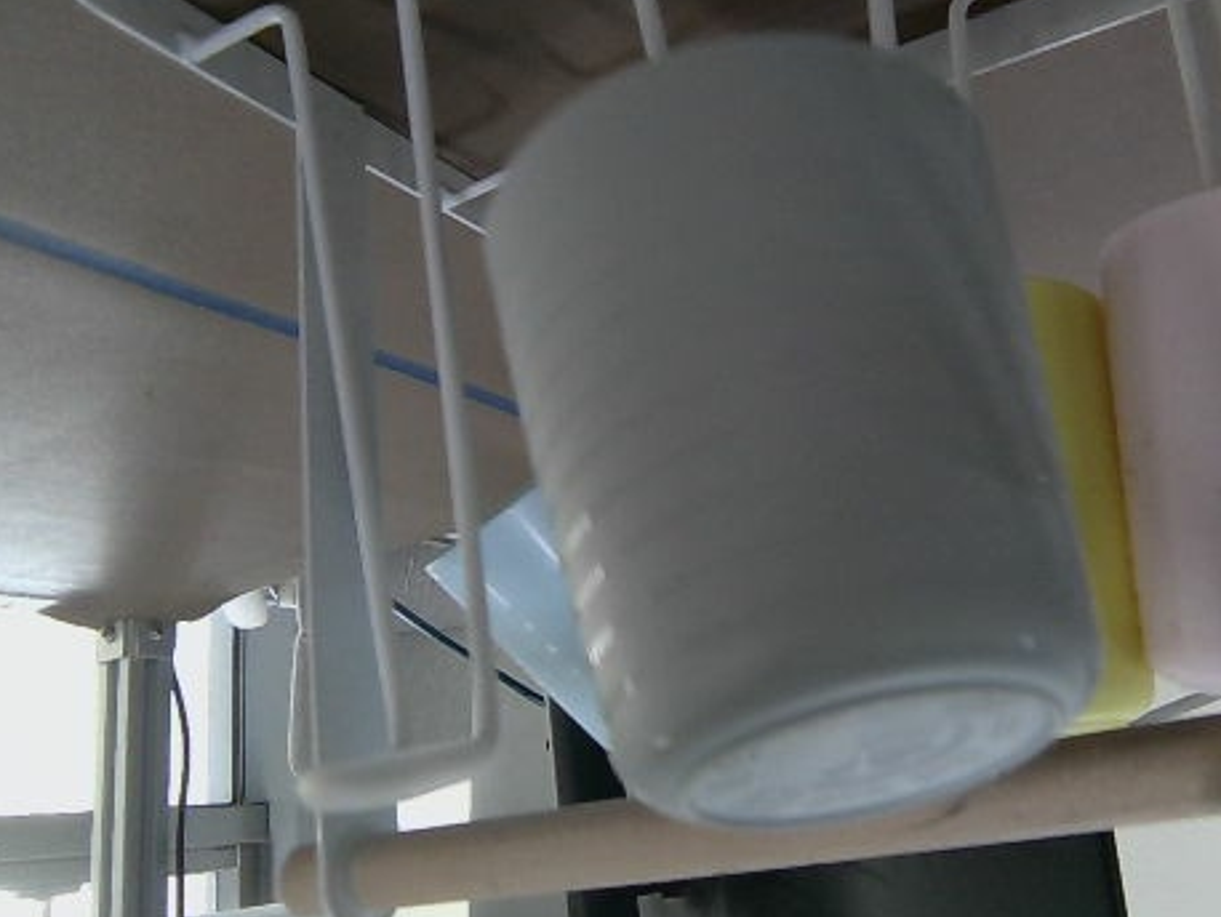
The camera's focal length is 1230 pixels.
Prompt: For this image, determine the depth of the greyish-white cup. Use mm.
Response: 118 mm

Prompt: For a 100 mm opening, is the greyish-white cup narrow enough?
Response: yes

Prompt: how big is the greyish-white cup lengthwise
Use mm.
Response: 91 mm

